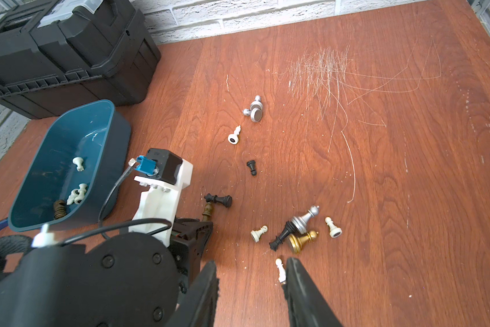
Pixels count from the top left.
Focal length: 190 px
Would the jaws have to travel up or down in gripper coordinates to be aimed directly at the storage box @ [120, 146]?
Down.

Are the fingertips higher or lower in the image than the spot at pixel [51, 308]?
Higher.

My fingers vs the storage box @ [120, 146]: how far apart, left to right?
Left by 27.6 centimetres.

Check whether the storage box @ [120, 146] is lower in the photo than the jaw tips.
No.

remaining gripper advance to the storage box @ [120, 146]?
30.1 centimetres.

